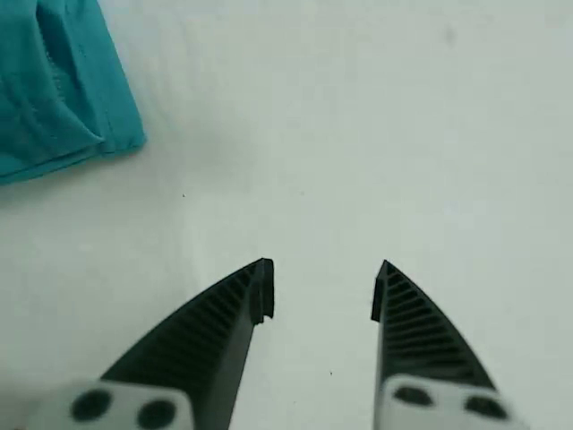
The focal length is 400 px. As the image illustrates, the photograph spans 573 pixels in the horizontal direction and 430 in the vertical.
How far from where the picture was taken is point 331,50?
18.5 cm

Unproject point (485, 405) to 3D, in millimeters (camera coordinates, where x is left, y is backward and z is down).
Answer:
(-35, -74, 35)

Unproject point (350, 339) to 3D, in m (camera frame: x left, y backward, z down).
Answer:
(-0.030, -0.223, 0.068)

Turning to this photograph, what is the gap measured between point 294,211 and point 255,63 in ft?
0.236

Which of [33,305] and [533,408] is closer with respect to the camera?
[33,305]

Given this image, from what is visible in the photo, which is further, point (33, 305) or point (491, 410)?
point (33, 305)

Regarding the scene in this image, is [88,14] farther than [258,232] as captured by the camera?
No

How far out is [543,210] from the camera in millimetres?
215

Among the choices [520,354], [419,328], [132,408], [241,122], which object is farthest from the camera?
[520,354]

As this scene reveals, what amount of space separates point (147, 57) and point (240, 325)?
133 millimetres

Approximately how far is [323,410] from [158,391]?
0.595 ft

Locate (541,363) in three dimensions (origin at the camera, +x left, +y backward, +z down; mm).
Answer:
(-145, -239, 87)

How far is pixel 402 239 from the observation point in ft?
0.693

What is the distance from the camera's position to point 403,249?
8.38 inches

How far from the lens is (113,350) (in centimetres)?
21.2

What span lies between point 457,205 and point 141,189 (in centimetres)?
15.8

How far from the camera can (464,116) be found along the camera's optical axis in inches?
7.82

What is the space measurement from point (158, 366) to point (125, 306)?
0.445ft

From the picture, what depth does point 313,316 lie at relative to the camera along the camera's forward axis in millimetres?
218

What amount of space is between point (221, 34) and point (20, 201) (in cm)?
12.1

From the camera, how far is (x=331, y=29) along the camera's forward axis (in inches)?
7.21

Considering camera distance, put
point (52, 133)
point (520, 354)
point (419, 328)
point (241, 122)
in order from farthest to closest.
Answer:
1. point (520, 354)
2. point (241, 122)
3. point (52, 133)
4. point (419, 328)

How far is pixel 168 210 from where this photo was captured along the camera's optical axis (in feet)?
0.645
